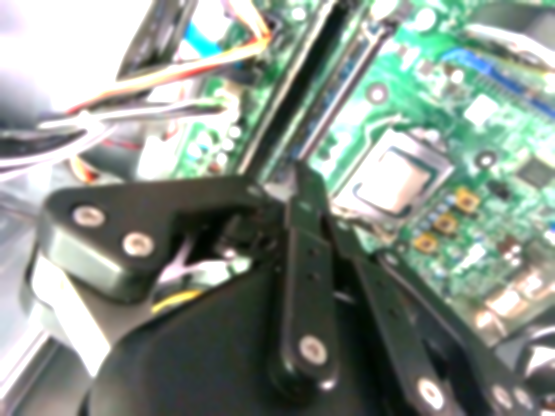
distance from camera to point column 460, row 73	15.9 centimetres
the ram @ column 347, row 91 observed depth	17.6 centimetres
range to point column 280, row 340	6.4 centimetres
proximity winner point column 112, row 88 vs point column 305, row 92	point column 112, row 88
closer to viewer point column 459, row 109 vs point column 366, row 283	point column 366, row 283
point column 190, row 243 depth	10.5 centimetres
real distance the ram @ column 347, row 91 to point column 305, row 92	2.1 centimetres
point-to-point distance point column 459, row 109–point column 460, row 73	2.5 centimetres
